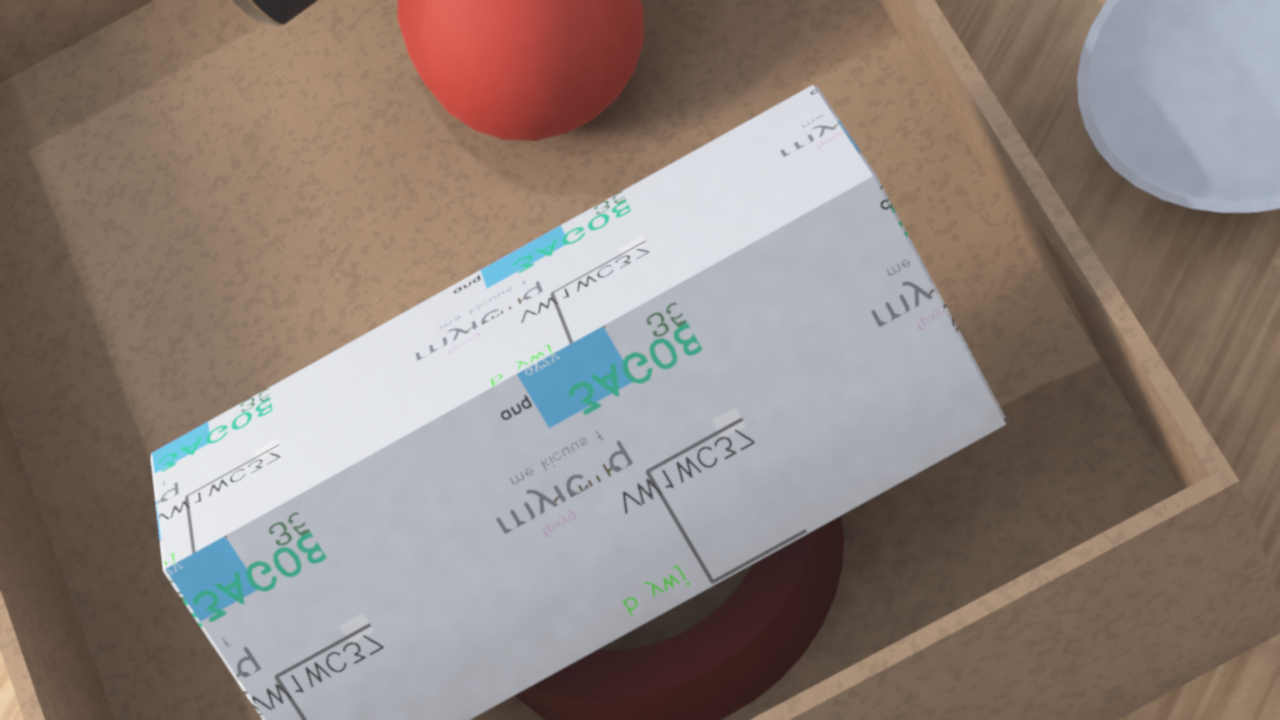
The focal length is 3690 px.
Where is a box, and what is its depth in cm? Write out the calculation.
Location: (573, 436)
Opposite edges: (211, 642), (916, 250)
Span in the image = √((916 - 211)² + (642 - 250)²) = 807 px
Real span ≈ 20.0 cm
Depth = focal length · real span / span in the image = 3690 · 20.0 / 807 = 91.4 cm
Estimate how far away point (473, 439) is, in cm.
90.6
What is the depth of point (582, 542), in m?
0.92
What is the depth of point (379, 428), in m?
0.91
